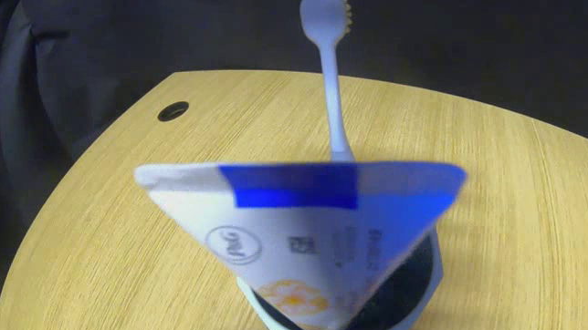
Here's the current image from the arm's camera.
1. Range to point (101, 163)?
~348 mm
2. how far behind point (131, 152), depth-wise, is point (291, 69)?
~73 mm
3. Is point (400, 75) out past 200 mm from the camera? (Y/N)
Y
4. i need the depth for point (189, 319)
~176 mm
